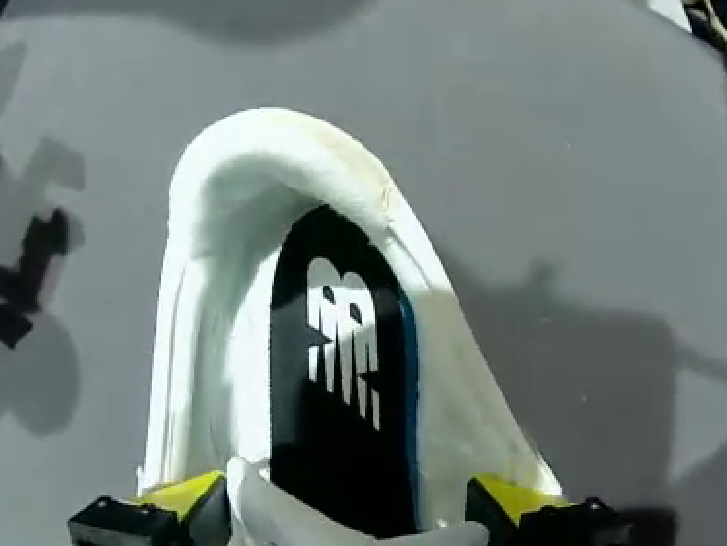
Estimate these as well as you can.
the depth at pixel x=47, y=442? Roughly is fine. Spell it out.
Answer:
eighteen centimetres
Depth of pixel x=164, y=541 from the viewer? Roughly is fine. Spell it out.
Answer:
six centimetres
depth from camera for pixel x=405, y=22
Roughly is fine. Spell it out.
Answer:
twenty-one centimetres
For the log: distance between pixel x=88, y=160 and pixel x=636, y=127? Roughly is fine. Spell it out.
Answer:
thirty-three centimetres
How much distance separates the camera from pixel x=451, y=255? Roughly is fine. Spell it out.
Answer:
nineteen centimetres
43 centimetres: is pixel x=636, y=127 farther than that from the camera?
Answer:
no
